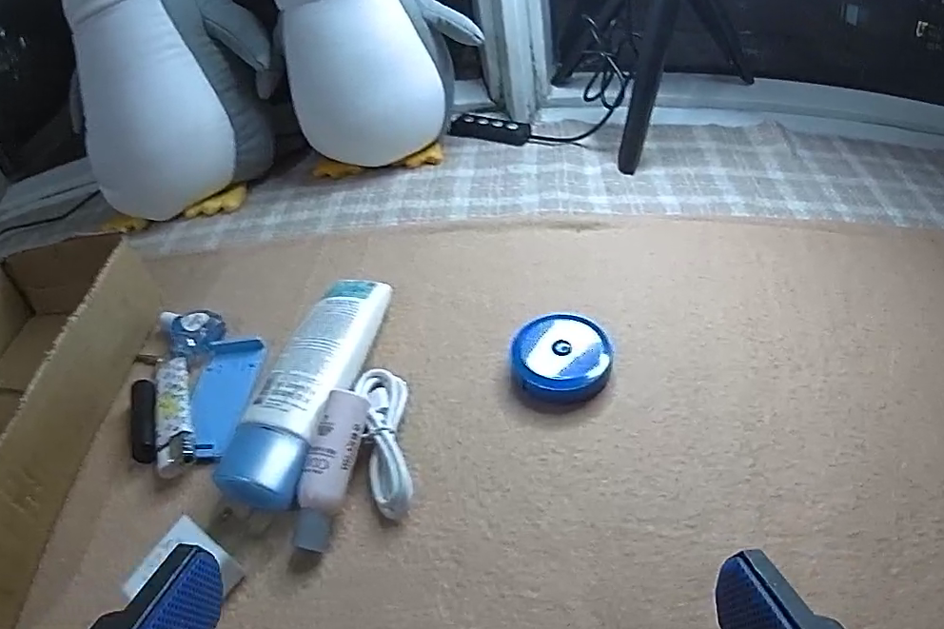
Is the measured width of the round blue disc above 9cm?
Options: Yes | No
No
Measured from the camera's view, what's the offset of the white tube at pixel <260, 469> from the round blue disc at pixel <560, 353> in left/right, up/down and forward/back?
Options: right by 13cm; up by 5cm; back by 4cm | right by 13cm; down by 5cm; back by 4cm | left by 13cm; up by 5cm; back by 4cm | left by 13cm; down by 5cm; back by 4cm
left by 13cm; down by 5cm; back by 4cm
